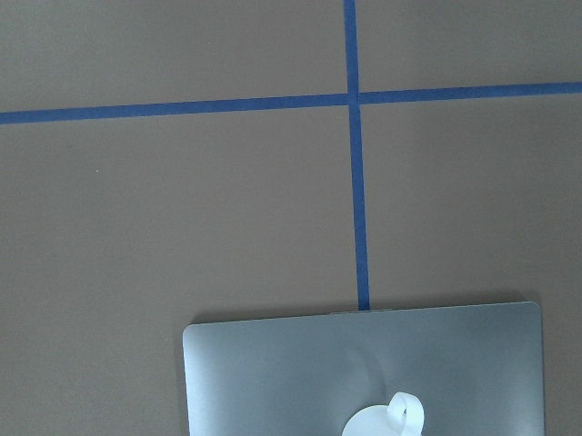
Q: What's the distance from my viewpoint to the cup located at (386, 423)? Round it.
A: 35 centimeters
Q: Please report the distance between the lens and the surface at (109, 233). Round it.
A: 37 centimeters
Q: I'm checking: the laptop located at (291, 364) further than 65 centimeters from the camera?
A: No
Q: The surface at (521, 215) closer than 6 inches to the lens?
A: No
